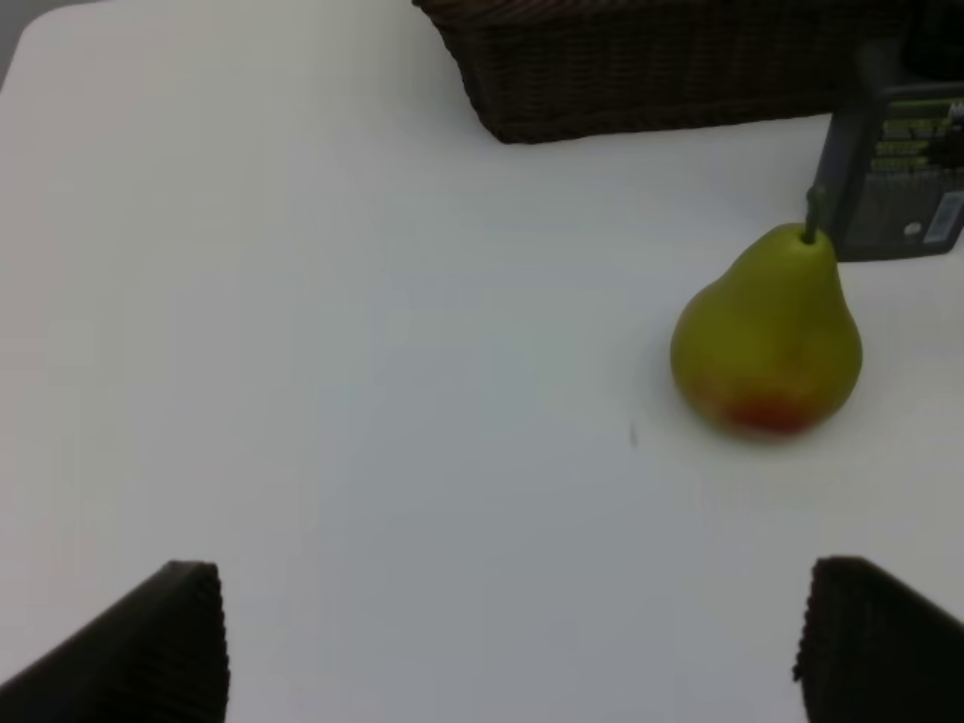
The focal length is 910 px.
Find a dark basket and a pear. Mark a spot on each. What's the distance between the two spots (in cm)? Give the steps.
Dark basket: at (553, 68), depth ≈ 45.3 cm
Pear: at (764, 353), depth ≈ 33.0 cm
Difference in the image plane ≈ 15.5 cm
Depth difference = 45.3 − 33.0 = 12.3 cm
Straight-line distance = √(difference in the image plane² + depth difference²) = √(15.5² + 12.3²) = 19.8 cm
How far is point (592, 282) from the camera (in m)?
0.423
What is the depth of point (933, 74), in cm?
34.7
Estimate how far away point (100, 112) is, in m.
0.515
